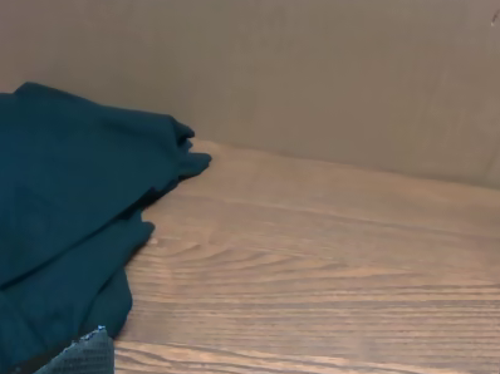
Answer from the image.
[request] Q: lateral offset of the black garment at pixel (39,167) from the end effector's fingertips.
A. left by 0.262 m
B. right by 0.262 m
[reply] A
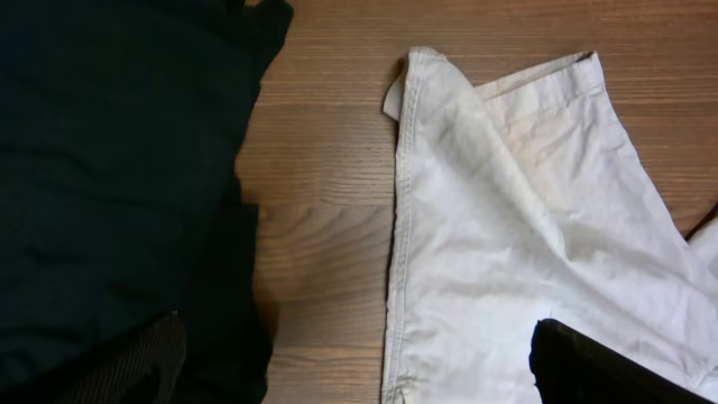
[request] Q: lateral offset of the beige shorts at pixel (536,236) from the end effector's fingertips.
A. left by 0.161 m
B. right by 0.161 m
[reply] B
